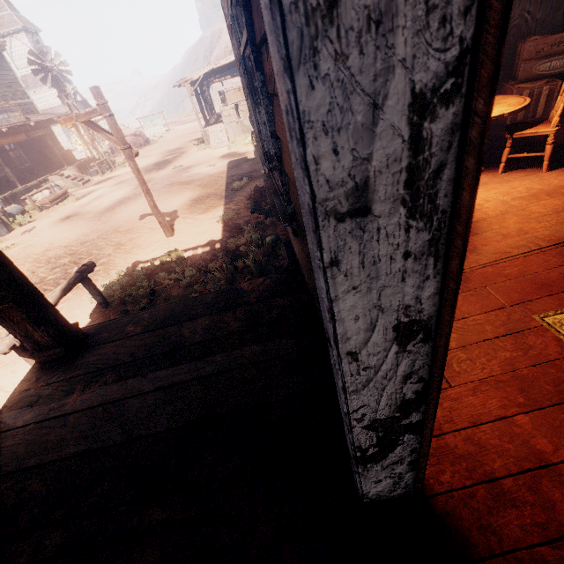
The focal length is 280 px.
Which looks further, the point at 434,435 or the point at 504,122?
the point at 504,122

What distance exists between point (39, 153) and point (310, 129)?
85.7ft

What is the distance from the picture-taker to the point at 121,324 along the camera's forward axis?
3137 mm

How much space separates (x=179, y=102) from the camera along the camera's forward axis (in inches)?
2704

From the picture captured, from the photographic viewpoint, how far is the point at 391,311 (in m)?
0.66

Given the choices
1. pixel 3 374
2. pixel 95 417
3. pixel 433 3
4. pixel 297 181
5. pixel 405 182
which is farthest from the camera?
pixel 3 374

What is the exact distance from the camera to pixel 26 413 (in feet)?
7.86

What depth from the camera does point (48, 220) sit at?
1217 cm

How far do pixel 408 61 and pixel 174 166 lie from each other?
17.3 meters

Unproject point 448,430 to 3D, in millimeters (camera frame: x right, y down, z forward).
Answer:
(946, 841, 1597)

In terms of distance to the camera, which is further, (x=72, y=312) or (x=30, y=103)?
(x=30, y=103)

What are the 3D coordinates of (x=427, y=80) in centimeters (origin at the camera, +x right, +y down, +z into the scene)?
(21, -29, 40)

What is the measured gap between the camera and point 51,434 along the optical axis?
2.17m

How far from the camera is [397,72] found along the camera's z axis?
39cm

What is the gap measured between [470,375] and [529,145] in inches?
155

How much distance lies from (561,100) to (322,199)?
4916 mm

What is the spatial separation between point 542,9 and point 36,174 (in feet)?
79.5

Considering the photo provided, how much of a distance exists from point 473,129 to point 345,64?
223mm

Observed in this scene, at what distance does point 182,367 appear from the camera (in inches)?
94.3

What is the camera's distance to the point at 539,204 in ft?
10.3

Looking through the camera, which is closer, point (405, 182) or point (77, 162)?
point (405, 182)

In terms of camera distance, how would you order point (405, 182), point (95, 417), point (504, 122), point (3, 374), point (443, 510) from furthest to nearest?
1. point (504, 122)
2. point (3, 374)
3. point (95, 417)
4. point (443, 510)
5. point (405, 182)

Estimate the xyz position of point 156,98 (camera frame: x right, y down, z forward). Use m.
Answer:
(-33.59, -49.15, 75.44)
